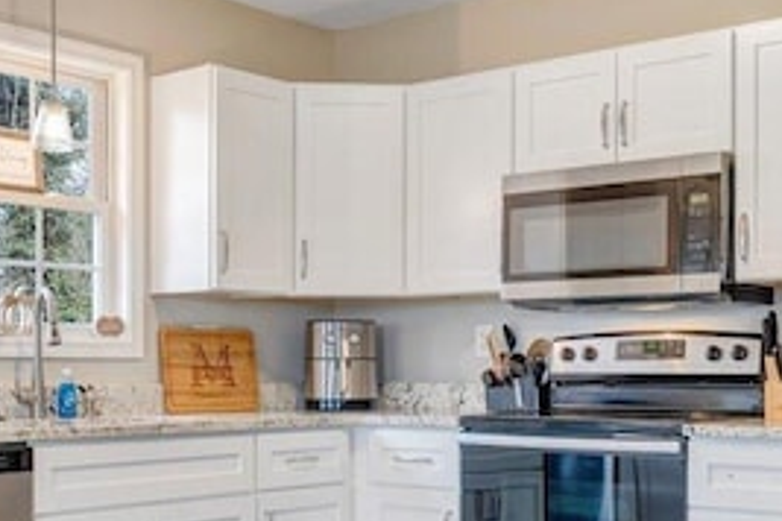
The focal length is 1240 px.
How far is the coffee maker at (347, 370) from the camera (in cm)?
475.8
